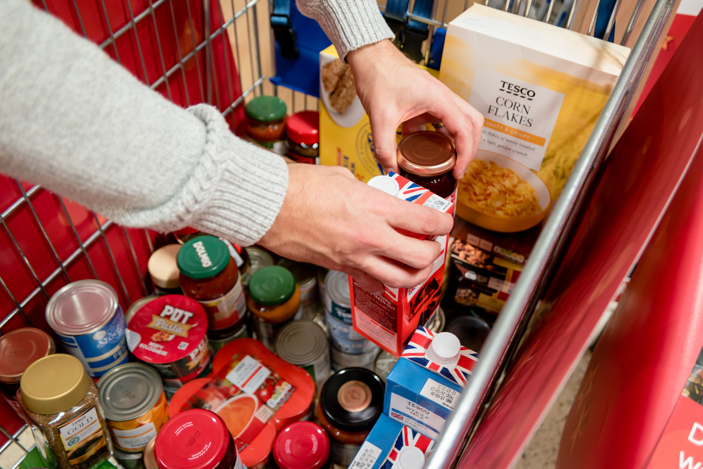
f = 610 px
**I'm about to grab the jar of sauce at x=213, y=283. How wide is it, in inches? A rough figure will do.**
3 inches

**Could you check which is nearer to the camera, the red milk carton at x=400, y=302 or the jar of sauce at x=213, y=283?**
the red milk carton

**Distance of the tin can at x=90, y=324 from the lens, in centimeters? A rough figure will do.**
64 centimeters

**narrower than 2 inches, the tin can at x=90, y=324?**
no

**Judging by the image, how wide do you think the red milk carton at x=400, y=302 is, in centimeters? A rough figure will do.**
9 centimeters

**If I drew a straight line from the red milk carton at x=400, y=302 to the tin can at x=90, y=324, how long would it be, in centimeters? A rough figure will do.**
34 centimeters

